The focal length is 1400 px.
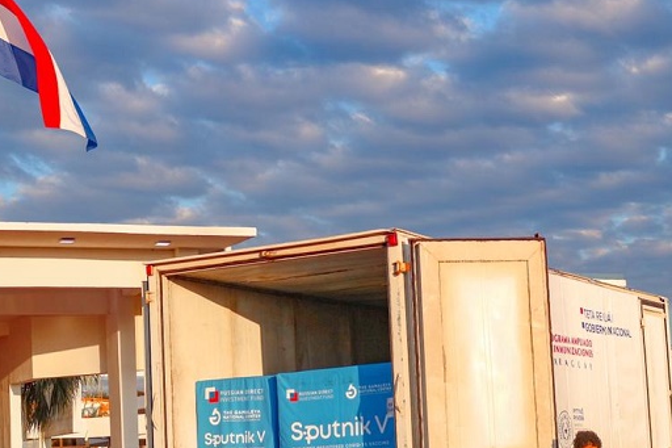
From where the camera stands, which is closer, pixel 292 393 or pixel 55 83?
pixel 292 393

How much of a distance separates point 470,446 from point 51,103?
12.1 meters

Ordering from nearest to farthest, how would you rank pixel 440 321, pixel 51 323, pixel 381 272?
pixel 440 321 → pixel 381 272 → pixel 51 323

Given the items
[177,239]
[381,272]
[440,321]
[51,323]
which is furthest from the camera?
[51,323]

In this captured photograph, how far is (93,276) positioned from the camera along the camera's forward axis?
1955 cm

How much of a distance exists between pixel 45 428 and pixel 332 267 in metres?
31.7

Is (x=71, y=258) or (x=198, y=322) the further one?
(x=71, y=258)

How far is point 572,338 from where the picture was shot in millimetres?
12416

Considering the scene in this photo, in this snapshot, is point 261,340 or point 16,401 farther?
point 16,401

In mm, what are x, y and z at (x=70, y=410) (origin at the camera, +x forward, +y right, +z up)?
(42388, -8137, -5703)

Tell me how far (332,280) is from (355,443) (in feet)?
6.42

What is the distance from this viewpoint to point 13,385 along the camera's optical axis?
2486cm

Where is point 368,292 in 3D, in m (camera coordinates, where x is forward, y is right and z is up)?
(13.68, 0.31, -0.67)

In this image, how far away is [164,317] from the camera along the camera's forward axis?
12130 mm

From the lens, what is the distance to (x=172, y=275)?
40.0 feet

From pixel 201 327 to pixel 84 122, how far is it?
32.4ft

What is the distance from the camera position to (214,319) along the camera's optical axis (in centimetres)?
1258

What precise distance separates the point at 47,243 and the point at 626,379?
8675 millimetres

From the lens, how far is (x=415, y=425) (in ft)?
34.7

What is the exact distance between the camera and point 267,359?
1312 centimetres

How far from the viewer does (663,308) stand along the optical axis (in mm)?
15319

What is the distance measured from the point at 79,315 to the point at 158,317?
1083cm

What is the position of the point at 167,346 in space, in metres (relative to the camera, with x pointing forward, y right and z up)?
(12.07, -1.46, -1.06)
